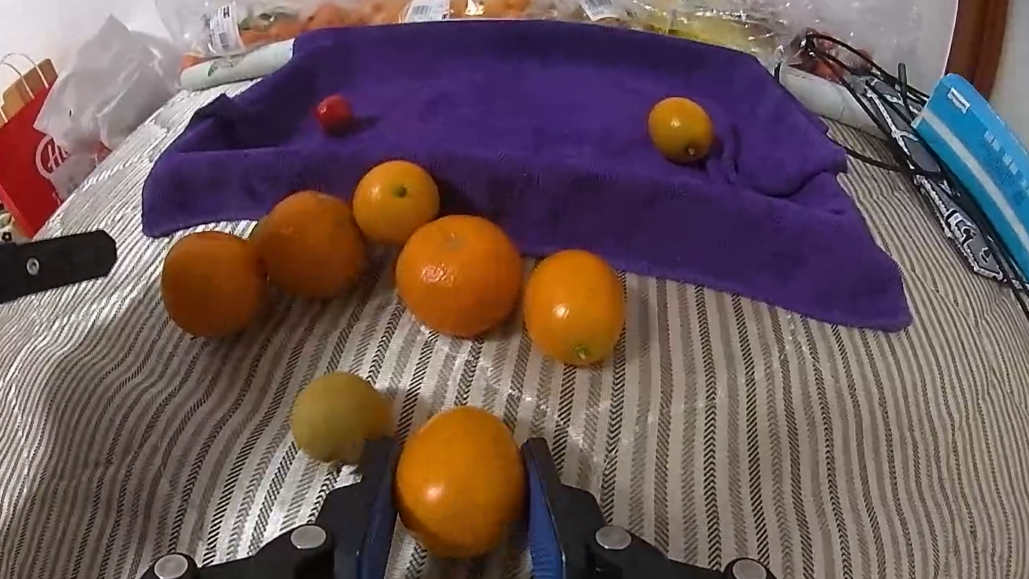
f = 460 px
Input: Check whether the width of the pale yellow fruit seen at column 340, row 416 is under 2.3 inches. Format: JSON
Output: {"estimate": true}
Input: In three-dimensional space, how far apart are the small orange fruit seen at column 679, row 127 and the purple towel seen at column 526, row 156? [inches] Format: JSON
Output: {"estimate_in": 3.6}
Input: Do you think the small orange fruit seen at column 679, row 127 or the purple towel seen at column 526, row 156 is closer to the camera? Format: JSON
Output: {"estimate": "purple towel"}
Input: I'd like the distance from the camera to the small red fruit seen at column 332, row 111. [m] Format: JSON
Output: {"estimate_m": 0.237}
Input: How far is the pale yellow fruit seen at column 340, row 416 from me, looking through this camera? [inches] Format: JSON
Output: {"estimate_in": 4.7}
